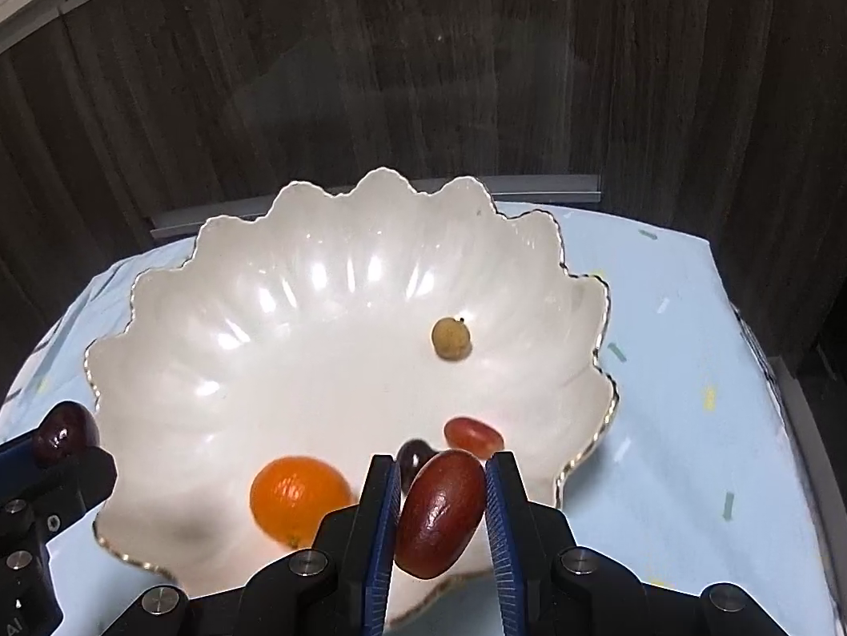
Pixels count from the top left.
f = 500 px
Operator: open gripper how much for the reddish oblong fruit near column 443, row 505?
Robot: About 18mm, judging by the image.
Operator: Please report the distance between the lens and the white scalloped bowl.
Robot: Estimated at 317mm.
Operator: How far does the reddish oblong fruit near column 443, row 505 sit from the white scalloped bowl near column 288, row 339?
Robot: About 235mm.
